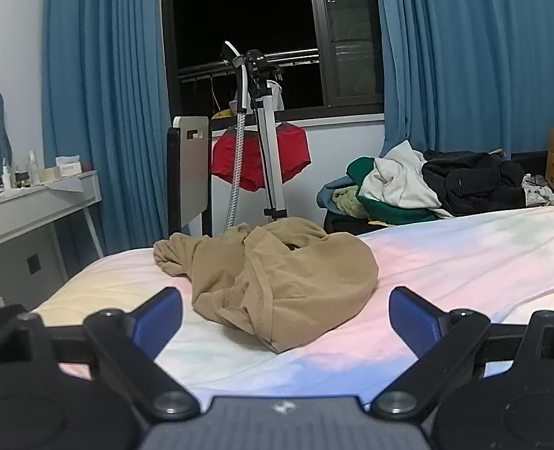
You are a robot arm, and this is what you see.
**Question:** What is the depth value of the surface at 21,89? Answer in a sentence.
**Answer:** It's 1.61 meters away.

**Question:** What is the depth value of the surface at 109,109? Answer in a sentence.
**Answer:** It's 1.79 meters away.

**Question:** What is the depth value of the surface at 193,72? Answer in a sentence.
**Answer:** It's 2.10 meters away.

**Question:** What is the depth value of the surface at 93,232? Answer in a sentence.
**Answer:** It's 1.80 meters away.

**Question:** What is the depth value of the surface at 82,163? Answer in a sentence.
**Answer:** It's 1.85 meters away.

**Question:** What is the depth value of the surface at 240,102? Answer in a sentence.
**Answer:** It's 1.28 meters away.

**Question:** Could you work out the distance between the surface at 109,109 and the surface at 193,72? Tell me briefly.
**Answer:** Looks like 0.58 meters.

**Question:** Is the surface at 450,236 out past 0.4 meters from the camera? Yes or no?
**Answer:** Yes

